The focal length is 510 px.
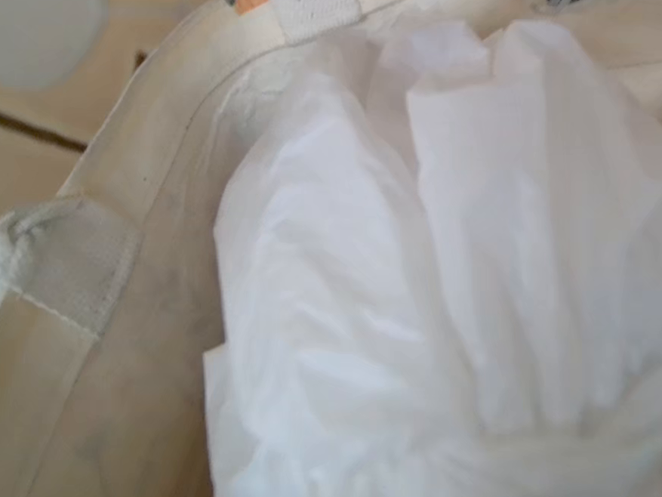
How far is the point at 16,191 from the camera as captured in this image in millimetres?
238

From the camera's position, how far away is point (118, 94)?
0.244m

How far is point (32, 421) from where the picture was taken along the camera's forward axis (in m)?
0.189

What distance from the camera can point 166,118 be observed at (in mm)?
218

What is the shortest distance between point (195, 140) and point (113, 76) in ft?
0.156

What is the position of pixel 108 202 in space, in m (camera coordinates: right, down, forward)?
(-0.080, -0.017, 0.205)

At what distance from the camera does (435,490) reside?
3.40 inches

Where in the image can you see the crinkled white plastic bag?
[446, 285]

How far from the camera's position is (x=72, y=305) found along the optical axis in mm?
196

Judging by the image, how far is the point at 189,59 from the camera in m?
0.220

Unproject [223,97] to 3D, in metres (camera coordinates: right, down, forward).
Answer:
(-0.046, -0.063, 0.230)

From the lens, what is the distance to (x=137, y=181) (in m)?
0.212
